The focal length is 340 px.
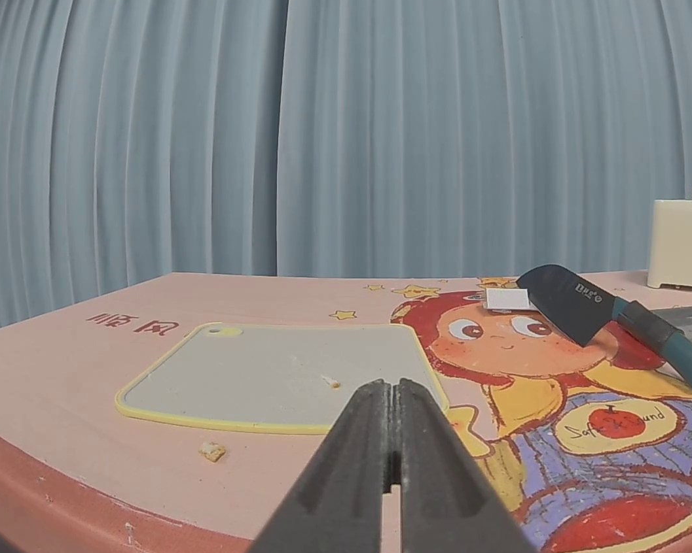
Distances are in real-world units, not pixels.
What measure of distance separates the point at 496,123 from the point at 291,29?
32.27 inches

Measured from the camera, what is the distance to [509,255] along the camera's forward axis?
1.09m

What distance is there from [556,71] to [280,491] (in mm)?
1354

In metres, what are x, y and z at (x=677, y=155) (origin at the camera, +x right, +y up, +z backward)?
(1.289, 0.415, -0.892)

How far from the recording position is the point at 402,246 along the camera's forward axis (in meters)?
1.12

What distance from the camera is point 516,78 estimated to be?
95.7cm

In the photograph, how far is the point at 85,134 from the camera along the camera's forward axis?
1251 mm

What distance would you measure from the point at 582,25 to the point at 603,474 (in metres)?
1.47

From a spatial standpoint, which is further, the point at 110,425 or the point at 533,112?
the point at 533,112

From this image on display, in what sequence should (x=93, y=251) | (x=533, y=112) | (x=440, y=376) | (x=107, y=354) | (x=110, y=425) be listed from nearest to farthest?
(x=110, y=425) < (x=440, y=376) < (x=107, y=354) < (x=533, y=112) < (x=93, y=251)

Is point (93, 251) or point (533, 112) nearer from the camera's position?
point (533, 112)

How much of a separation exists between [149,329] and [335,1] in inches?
49.00

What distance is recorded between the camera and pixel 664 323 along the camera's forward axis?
0.744 ft

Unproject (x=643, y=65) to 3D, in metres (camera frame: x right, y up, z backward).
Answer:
(1.148, 0.769, -0.835)

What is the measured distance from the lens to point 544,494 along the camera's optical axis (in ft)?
0.49

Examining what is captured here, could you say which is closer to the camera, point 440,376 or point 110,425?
point 110,425

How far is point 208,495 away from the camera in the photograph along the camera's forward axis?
0.17 m

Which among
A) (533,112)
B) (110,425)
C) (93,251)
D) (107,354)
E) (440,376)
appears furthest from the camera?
(93,251)

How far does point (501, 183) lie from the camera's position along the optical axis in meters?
1.04

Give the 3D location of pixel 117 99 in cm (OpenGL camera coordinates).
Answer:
(-102.2, 72.1, -119.6)

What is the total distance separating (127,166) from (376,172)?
40.32 inches

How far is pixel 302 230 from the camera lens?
1.17m

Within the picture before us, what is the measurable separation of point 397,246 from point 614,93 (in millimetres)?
1012
